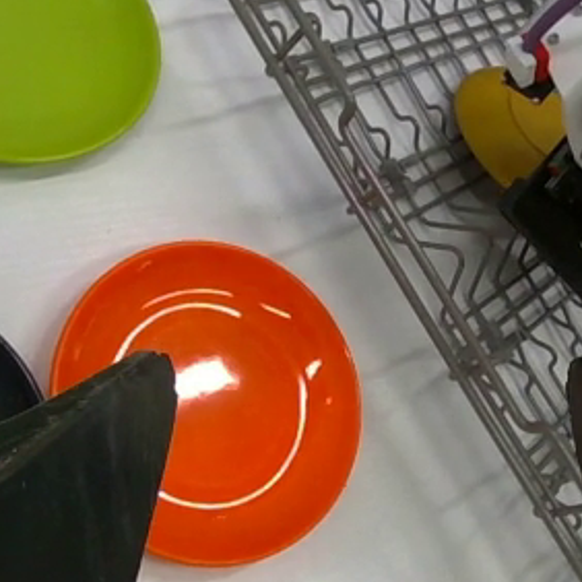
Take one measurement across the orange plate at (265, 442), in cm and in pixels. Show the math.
Actual size ≈ 15.1 cm
Edge pixels: (132, 256), (303, 536)
Size in pixels = sqrt((303 - 132)^2 + (536 - 256)^2) = 328 px
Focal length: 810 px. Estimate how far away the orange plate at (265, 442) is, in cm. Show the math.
Depth = focal length * actual size / size in pixels = 810 * 15.1 / 328 = 37.3 cm
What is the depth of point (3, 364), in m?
0.321
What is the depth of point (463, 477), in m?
0.456
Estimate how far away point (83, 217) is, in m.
0.377
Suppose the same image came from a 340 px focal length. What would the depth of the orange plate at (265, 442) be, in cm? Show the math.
Depth = focal length * actual size / size in pixels = 340 * 15.1 / 328 = 15.7 cm
